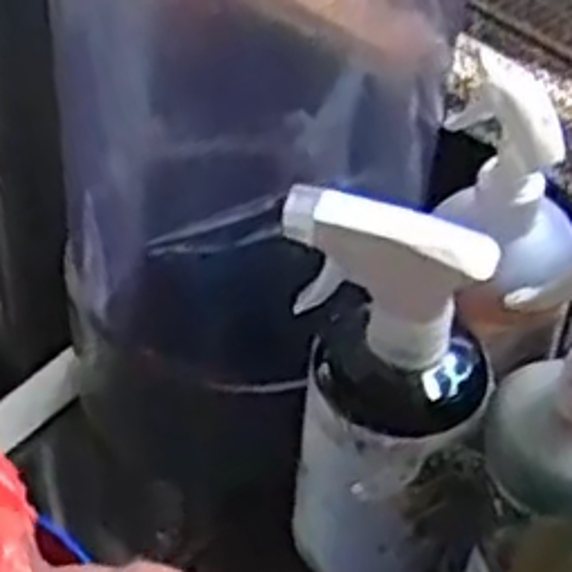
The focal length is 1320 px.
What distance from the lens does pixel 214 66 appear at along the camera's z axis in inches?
20.11

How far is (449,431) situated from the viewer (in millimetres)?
523

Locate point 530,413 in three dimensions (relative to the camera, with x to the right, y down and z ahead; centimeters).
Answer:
(8.9, 4.7, 48.3)

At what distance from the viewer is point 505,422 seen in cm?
48.9

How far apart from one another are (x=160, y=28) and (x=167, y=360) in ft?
0.533

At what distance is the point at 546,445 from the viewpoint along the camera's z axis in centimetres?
48.1

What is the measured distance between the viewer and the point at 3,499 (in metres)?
0.405

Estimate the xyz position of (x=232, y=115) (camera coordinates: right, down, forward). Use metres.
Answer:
(-0.021, -0.066, 0.525)

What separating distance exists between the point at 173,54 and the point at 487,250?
5.46 inches

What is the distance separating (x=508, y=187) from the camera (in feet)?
1.702

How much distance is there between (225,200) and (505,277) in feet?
0.386

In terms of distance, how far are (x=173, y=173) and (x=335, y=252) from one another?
0.292 feet

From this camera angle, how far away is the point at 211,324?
0.587 meters

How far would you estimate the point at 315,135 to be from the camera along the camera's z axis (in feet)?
1.711

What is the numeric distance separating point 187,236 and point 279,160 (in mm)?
54

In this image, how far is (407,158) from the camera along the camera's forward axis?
548 millimetres

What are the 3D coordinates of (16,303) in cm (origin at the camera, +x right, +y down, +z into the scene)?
(-18.1, 1.2, 88.7)
